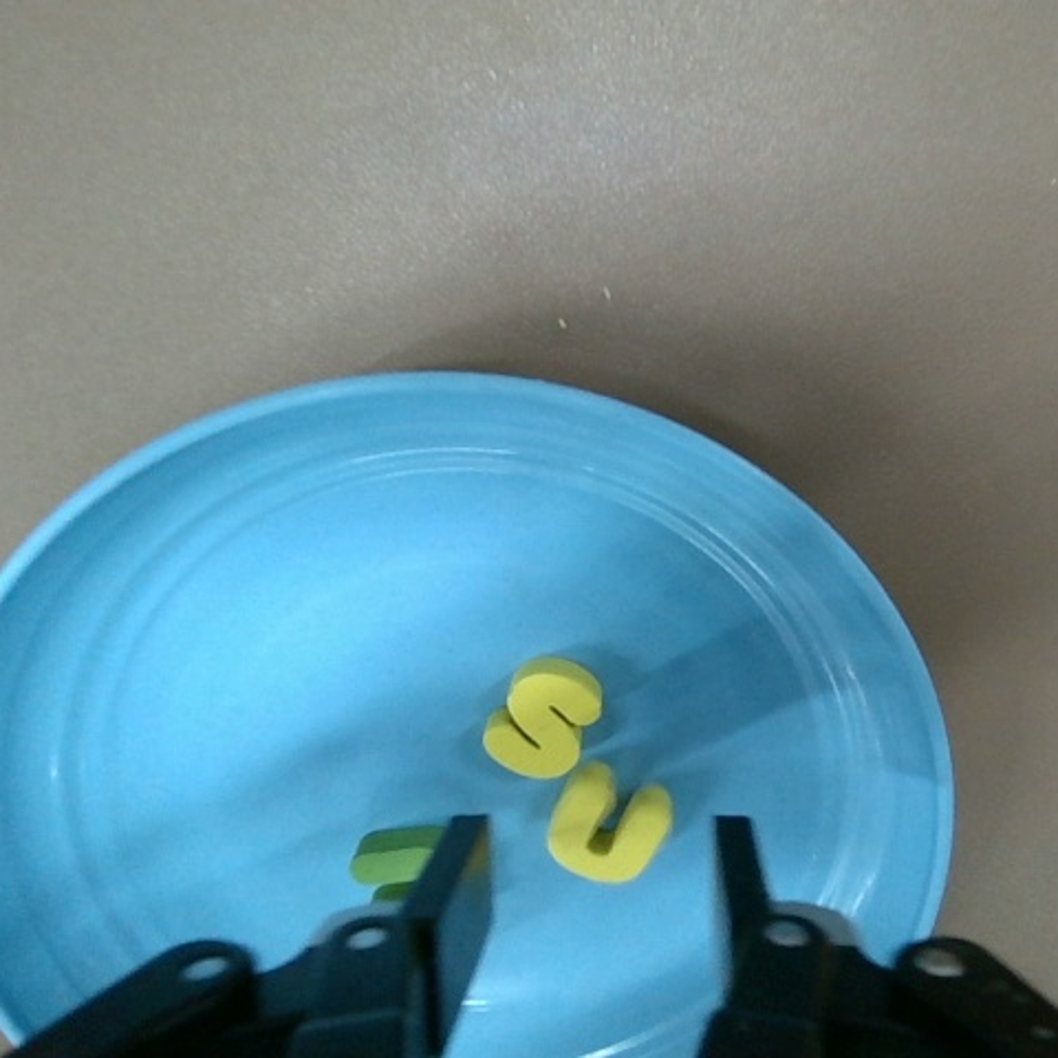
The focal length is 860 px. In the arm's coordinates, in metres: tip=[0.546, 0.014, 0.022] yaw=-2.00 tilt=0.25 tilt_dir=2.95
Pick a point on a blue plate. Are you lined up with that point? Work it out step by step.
Blue plate: at (236, 666)
Spot straight below the gripper: (598, 798)
Offset right in the picture ≈ -0.074 m
Offset up in the picture ≈ 0.031 m
Picture right, in the arm's axes = (cos(yaw), sin(yaw)) = (cos(-2.00), sin(-2.00)) = (-0.416, -0.909)
Picture up, in the arm's axes = (-sin(yaw), cos(yaw)) = (0.909, -0.416)
Move = offset right × picture right + offset up × picture up = -0.074 × (-0.416, -0.909) + 0.031 × (0.909, -0.416) = (0.059, 0.054) m
Target = tip + move = (0.546, 0.014) + (0.059, 0.054) = (0.605, 0.068) m
Length of the move = √(0.059² + 0.054²) = 0.080 m
Lined up (within 0.02 m)? 0.080 ≥ 0.02, so no
